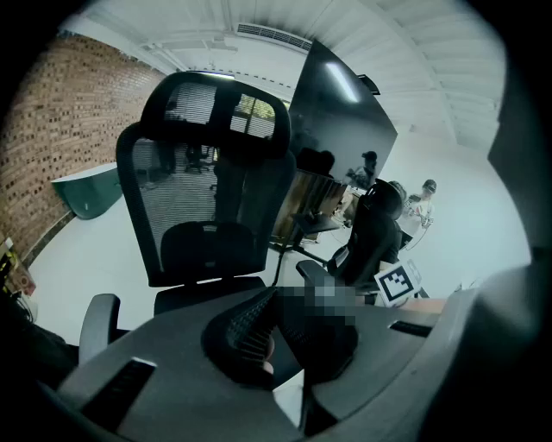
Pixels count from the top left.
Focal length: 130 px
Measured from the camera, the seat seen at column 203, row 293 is 40.1 centimetres away.
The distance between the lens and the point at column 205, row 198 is 29.8 centimetres.
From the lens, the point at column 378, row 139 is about 77.3 centimetres away.
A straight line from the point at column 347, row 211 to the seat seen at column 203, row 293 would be 257.8 centimetres long.
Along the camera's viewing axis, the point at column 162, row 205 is 25.5 centimetres out.
